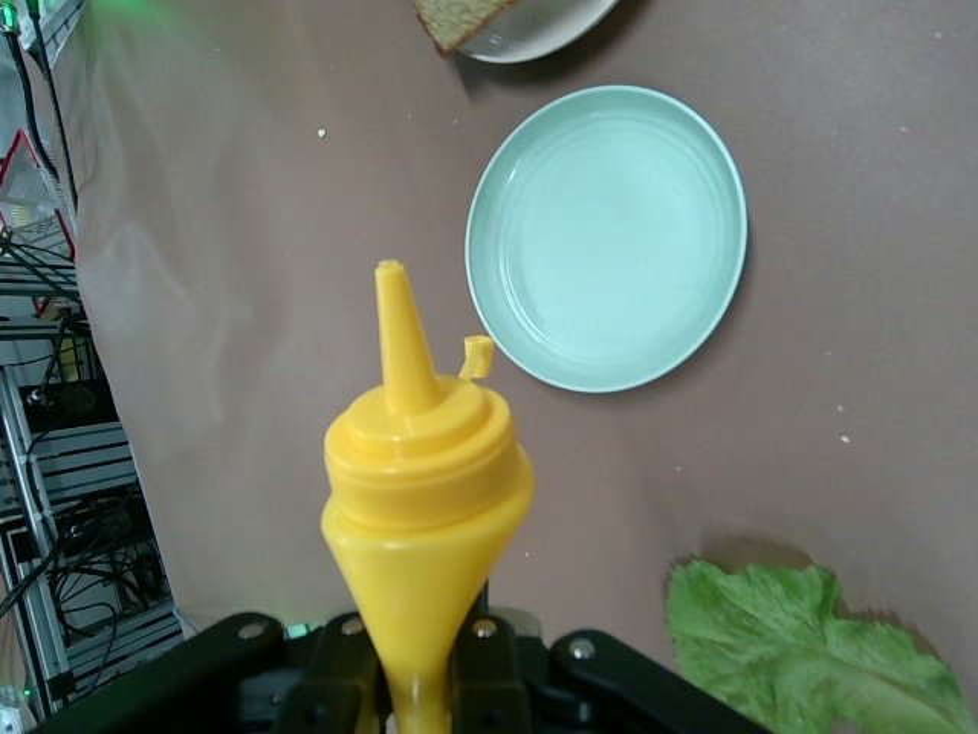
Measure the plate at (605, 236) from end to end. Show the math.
Actual size: about 19.7 cm
Endpoints: (606, 87), (606, 390)
Apparent size = 390 - 87 = 303 px
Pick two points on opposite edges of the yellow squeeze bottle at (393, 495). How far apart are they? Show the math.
Actual size: about 3.6 cm
Endpoints: (329, 476), (512, 532)
Apparent size = sqrt((512 - 329)^2 + (532 - 476)^2) = 191 px
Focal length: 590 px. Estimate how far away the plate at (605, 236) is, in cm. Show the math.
Distance = focal length * actual size / apparent size = 590 * 19.7 / 303 = 38.4 cm
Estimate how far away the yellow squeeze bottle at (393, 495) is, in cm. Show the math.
Distance = focal length * actual size / apparent size = 590 * 3.6 / 191 = 11.1 cm
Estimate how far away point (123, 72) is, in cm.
73.4
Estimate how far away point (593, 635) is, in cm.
11.1
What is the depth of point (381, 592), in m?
0.107
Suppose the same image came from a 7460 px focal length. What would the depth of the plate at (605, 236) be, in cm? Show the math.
Distance = focal length * actual size / apparent size = 7460 * 19.7 / 303 = 485.0 cm
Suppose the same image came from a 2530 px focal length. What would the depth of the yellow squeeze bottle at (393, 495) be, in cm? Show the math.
Distance = focal length * actual size / apparent size = 2530 * 3.6 / 191 = 47.7 cm
